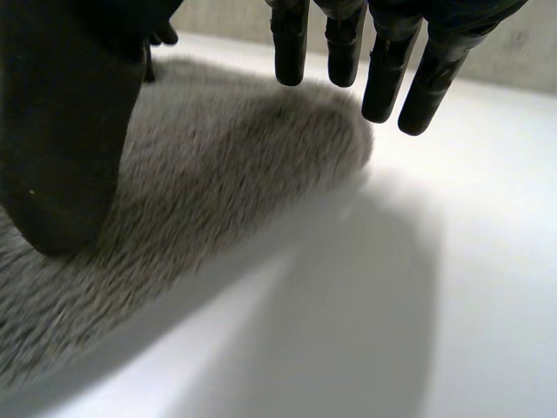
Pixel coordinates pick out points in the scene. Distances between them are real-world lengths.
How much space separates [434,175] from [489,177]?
0.043 meters

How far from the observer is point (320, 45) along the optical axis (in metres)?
0.694

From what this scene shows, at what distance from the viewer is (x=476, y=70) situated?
1.899 feet

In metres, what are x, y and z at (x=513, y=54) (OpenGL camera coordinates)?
(0.383, 0.243, -0.545)

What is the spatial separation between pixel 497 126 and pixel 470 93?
0.170 m

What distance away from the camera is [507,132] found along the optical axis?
1.134 feet

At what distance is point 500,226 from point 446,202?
0.104 feet

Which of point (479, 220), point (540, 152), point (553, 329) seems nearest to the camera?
point (553, 329)

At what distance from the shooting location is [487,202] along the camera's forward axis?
213 millimetres

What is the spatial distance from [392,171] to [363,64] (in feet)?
1.539

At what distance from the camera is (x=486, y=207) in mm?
207

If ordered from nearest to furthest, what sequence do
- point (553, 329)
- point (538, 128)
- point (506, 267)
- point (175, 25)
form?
point (553, 329), point (506, 267), point (538, 128), point (175, 25)

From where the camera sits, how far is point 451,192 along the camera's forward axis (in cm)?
22.1

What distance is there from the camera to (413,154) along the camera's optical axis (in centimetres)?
26.9

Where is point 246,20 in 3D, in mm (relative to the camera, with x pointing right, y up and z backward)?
(-63, 408, -750)

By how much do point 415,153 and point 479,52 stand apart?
1.412ft

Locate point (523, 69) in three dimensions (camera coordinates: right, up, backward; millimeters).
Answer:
(399, 220, -547)

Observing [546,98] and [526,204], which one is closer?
[526,204]

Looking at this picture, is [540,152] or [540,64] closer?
[540,152]

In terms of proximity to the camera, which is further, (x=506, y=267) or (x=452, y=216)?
(x=452, y=216)

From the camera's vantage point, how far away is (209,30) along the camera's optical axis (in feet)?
2.654

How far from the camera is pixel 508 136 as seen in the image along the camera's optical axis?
0.337 metres

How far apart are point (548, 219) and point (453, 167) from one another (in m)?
0.071
